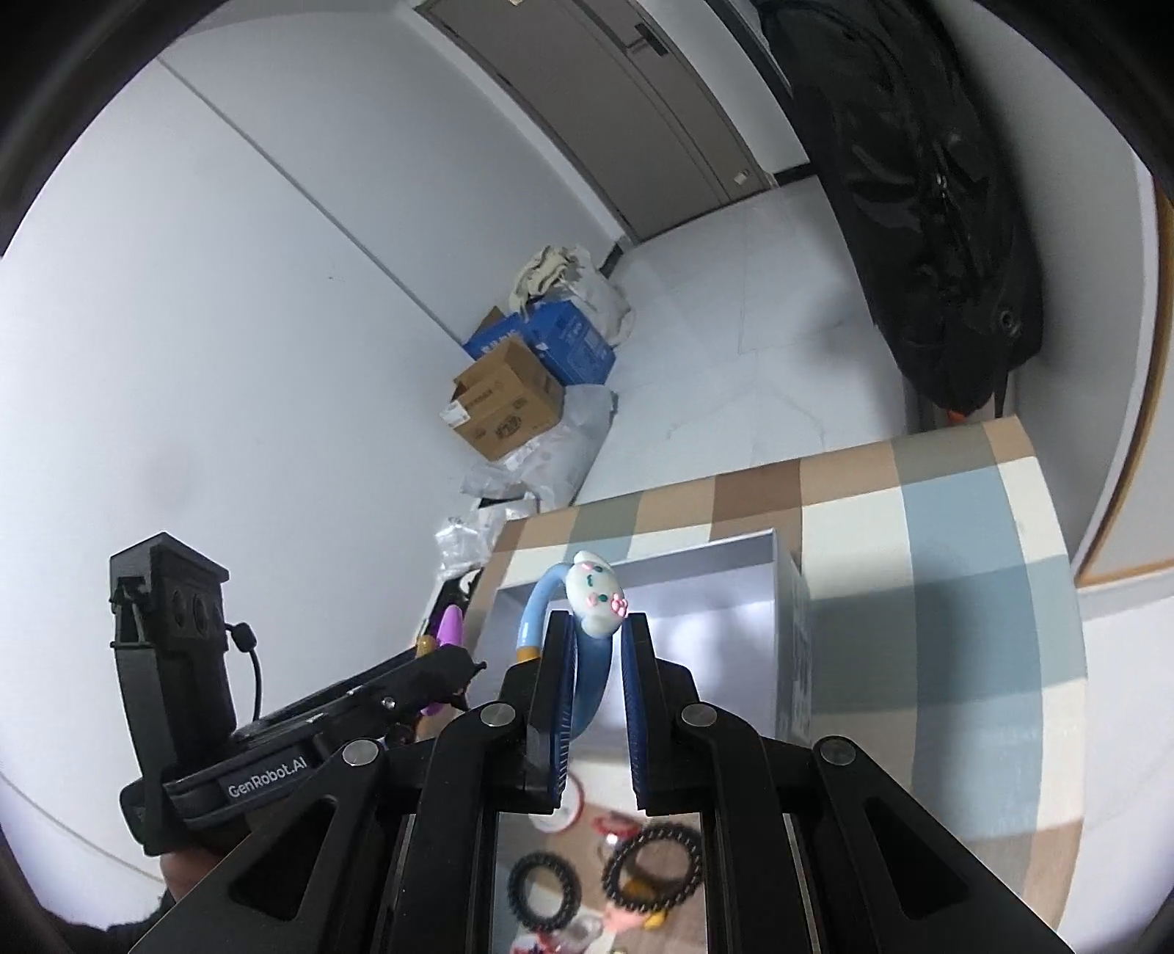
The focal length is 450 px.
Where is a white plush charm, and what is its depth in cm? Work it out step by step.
Position in the image: (596, 601)
Edges: (570, 605), (617, 582)
Apparent size = √((617 − 570)² + (605 − 582)²) = 52 px
Physical size ≈ 1.4 cm
Distance = focal length × physical size ÷ apparent size = 450 × 1.4 ÷ 52 = 12.1 cm
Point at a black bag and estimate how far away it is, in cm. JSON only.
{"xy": [919, 190], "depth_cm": 19.7}
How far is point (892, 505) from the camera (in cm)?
21.7
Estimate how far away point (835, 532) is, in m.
0.233
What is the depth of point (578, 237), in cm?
197.8
